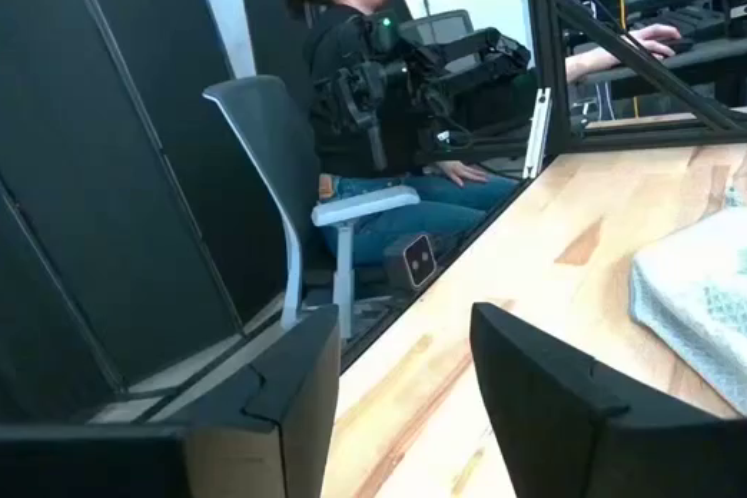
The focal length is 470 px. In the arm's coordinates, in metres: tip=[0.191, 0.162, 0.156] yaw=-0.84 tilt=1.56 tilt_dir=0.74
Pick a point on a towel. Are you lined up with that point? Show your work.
Towel: pixel (746, 305)
Going straight down, the gripper lands: below the picture
Gap right in the picture ≈ 0.204 m
Gap up in the picture ≈ 0.172 m
Picture right, in the arm's axes = (cos(yaw), sin(yaw)) = (cos(-0.84), sin(-0.84)) = (0.667, -0.745)
Picture up, in the arm's axes = (-sin(yaw), cos(yaw)) = (0.745, 0.667)
Move = gap right * picture right + gap up * picture up = 0.204 * (0.667, -0.745) + 0.172 * (0.745, 0.667) = (0.264, -0.037) m
New position = tip + move = (0.191, 0.162) + (0.264, -0.037) = (0.455, 0.125) m
Distance to move = sqrt(0.264^2 + (-0.037)^2) = 0.267 m
Lined up (within 0.02 m)? 0.267 >= 0.02, so no
